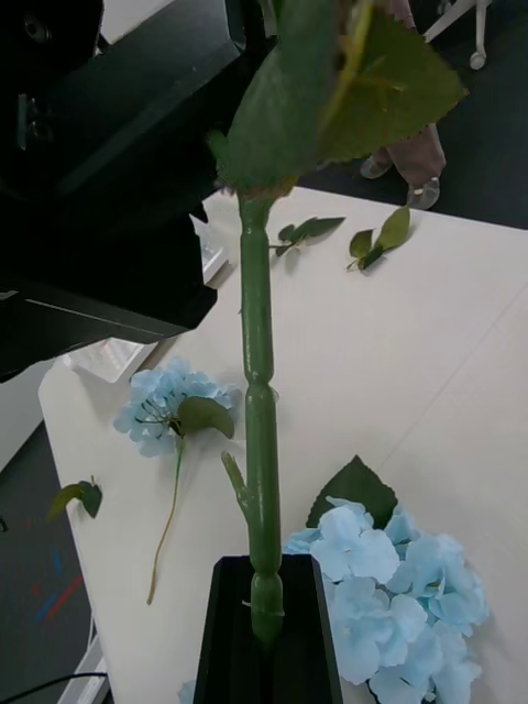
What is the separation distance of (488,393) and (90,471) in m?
0.655

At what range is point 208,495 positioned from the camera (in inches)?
22.60

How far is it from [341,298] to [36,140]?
0.519m

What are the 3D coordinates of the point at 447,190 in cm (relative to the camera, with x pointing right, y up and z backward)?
(74.2, 64.0, -168.8)

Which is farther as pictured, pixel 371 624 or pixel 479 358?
pixel 479 358

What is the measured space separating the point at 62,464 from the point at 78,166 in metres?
0.843

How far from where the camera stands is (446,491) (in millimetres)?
400

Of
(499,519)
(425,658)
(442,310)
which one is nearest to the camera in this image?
(425,658)

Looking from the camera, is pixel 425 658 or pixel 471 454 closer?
pixel 425 658

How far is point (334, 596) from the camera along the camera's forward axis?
294 mm

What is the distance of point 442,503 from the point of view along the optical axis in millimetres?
396

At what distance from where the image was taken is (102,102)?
120mm

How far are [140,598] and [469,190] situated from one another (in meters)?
1.705

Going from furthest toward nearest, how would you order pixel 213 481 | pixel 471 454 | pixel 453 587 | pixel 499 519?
pixel 213 481 → pixel 471 454 → pixel 499 519 → pixel 453 587

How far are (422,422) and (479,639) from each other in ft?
0.619

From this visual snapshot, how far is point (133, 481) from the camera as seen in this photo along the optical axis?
2.239ft

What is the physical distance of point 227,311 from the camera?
761 mm

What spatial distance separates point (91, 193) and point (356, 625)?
1.003 feet

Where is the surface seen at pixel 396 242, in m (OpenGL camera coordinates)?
(0.188, 0.152, -0.589)

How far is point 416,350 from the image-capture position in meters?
0.494

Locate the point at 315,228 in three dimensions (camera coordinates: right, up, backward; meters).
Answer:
(0.094, 0.208, -0.718)

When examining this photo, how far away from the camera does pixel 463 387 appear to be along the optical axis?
439 mm

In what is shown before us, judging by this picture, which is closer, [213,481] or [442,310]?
[442,310]
